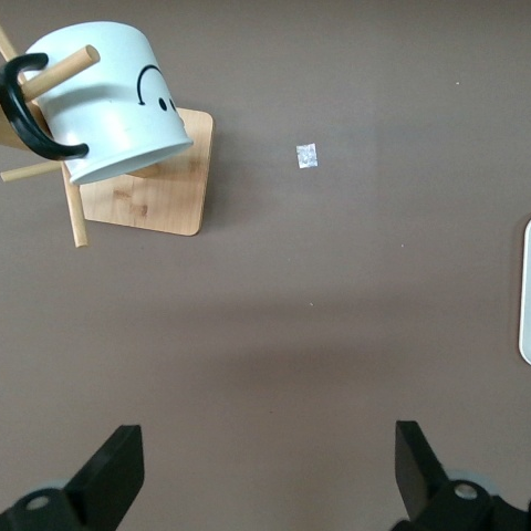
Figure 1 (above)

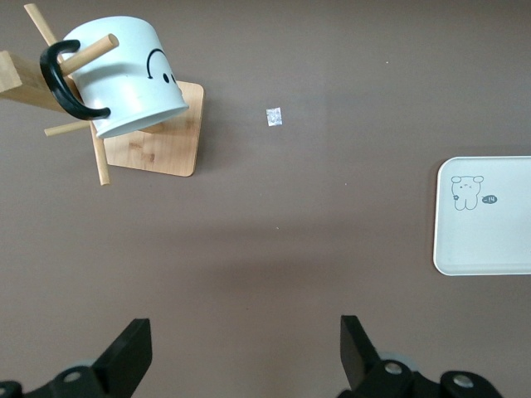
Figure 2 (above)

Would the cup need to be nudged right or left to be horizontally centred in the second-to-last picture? Right
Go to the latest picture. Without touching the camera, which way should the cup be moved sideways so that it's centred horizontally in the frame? Right
